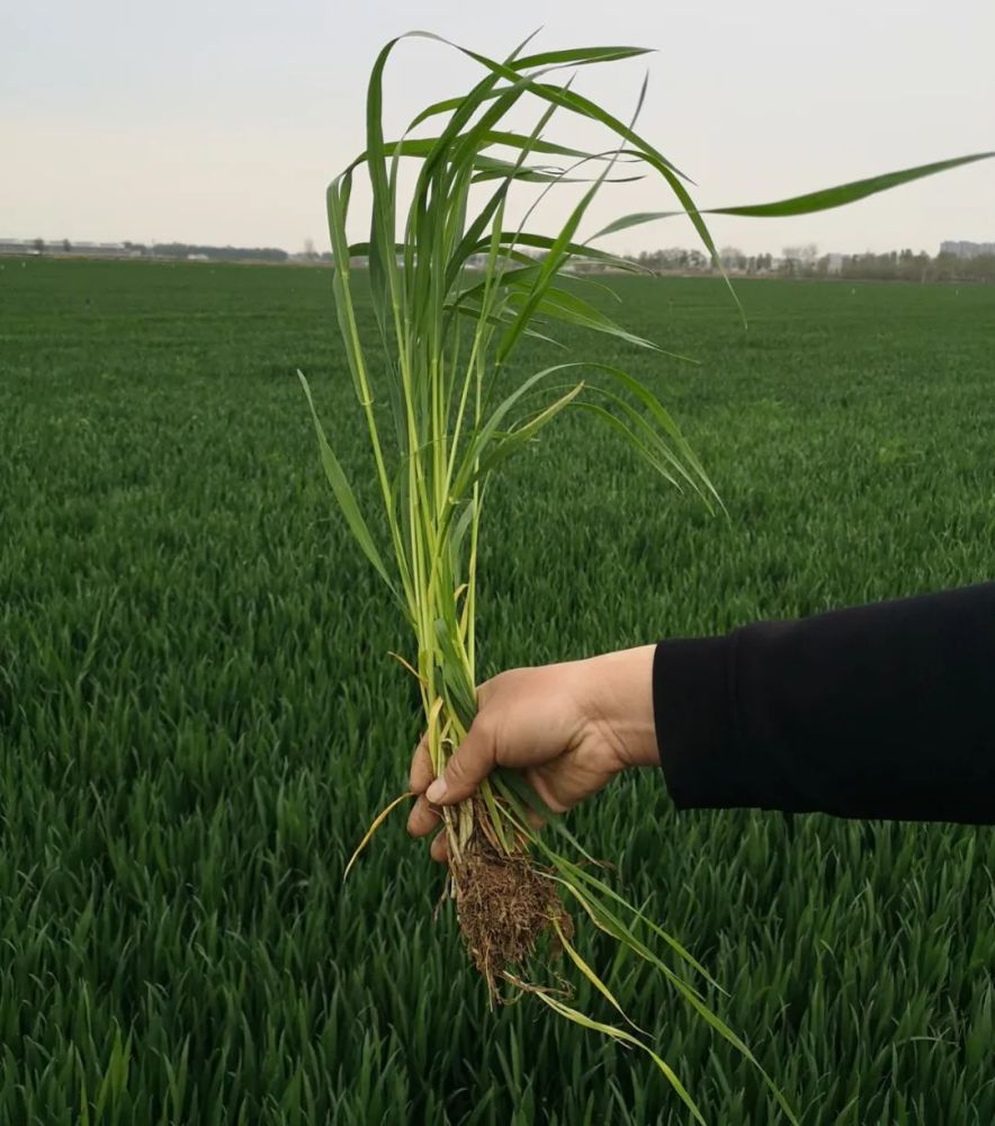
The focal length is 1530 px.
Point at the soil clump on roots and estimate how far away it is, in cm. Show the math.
Pixel: (504, 906)
Endpoints: (475, 828), (504, 999)
Size in the image = √((504 - 475)² + (999 - 828)²) = 173 px
Real size ≈ 9.0 cm
Depth = focal length × real size / size in the image = 1530 × 9.0 / 173 = 79.6 cm
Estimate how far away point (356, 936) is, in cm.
90.1
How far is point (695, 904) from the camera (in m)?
0.928
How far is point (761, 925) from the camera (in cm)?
91.9
